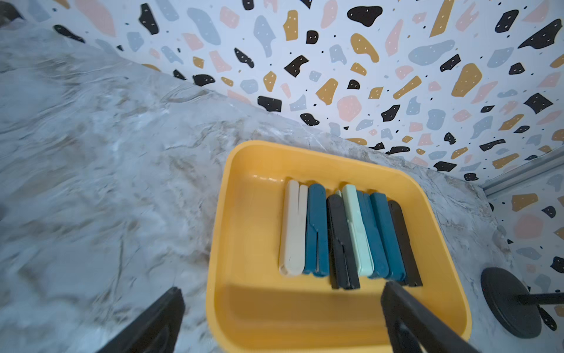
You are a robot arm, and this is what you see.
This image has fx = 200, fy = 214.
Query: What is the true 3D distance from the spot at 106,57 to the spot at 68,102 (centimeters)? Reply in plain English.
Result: The direct distance between the spot at 106,57 and the spot at 68,102 works out to 12.2 cm.
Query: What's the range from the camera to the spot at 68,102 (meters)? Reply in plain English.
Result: The z-distance from the camera to the spot at 68,102 is 0.316 m.
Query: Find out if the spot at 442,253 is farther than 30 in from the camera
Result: no
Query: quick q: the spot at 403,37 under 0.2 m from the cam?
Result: no
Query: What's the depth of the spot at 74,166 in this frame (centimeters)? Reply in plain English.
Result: The distance from the camera to the spot at 74,166 is 27.6 cm.
